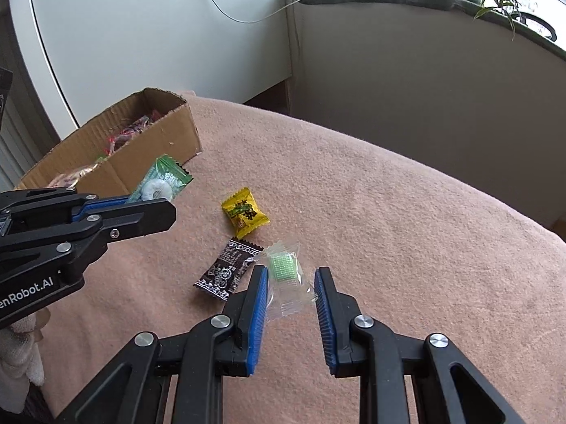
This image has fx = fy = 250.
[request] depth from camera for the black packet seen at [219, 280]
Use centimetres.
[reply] I'd say 16.2 cm.
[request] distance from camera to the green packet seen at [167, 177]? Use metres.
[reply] Roughly 0.129 m from the viewpoint.
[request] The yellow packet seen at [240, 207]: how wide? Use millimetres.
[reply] Maybe 25 mm.
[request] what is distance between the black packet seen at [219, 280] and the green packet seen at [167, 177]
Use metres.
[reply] Around 0.077 m, point to point.
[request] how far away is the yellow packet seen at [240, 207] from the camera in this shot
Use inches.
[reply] It's 7.9 in away.
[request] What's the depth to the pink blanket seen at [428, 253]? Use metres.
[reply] It's 0.167 m away.
